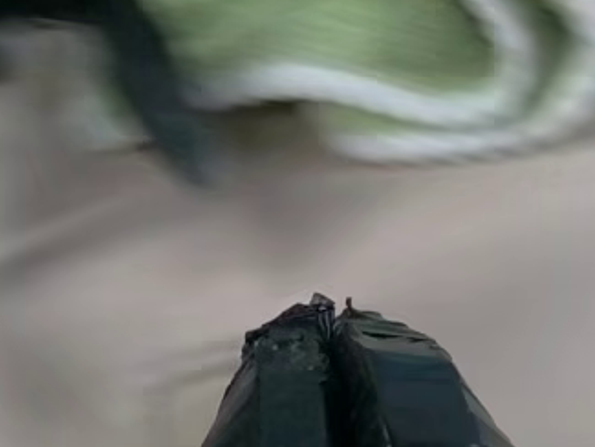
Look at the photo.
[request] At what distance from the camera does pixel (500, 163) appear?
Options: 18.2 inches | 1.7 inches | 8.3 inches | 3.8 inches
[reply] 8.3 inches
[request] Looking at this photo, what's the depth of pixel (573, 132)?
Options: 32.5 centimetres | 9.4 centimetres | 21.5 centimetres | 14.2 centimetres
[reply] 21.5 centimetres
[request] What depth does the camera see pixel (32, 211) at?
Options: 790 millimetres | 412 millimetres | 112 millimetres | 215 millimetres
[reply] 215 millimetres
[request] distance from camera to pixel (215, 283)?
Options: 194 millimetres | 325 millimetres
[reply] 194 millimetres
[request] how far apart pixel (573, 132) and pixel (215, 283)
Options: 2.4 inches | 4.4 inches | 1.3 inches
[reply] 4.4 inches
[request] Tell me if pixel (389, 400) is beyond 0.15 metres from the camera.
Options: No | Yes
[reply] No
